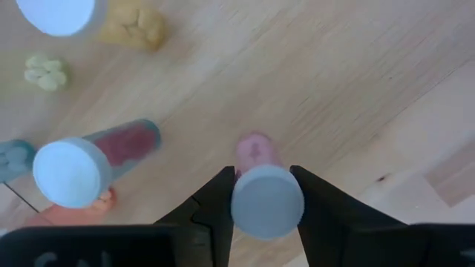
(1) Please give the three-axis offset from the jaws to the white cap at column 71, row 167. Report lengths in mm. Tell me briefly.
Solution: Move 70 mm left, 15 mm up and 20 mm back.
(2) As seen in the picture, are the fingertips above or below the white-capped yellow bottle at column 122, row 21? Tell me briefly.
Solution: The fingertips appear below the white-capped yellow bottle at column 122, row 21 in the picture.
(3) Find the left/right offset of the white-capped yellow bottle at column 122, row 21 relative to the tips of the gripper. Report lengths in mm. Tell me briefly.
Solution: Roughly 66 mm left for the white-capped yellow bottle at column 122, row 21.
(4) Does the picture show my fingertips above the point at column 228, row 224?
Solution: Yes.
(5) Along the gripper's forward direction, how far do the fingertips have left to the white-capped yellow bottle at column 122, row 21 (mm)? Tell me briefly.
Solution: 29 mm in the pointing direction.
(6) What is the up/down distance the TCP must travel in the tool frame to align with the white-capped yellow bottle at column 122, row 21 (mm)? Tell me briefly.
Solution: You need 68 mm up.
